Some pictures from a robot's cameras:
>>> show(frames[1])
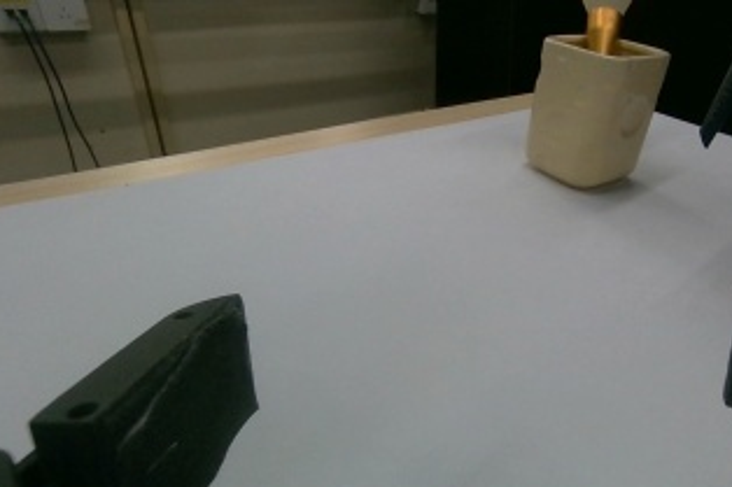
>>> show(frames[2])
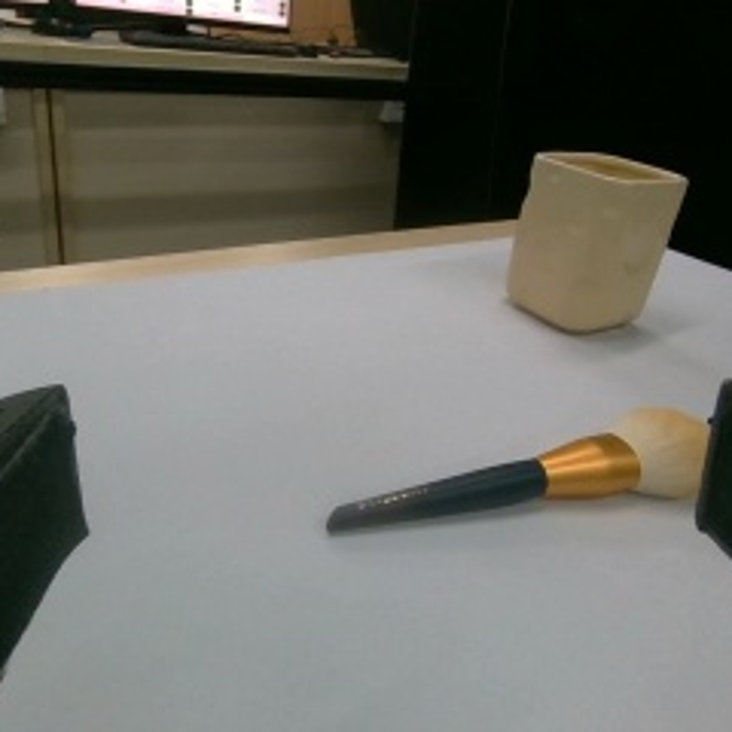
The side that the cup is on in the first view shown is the right.
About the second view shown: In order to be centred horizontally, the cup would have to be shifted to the left.
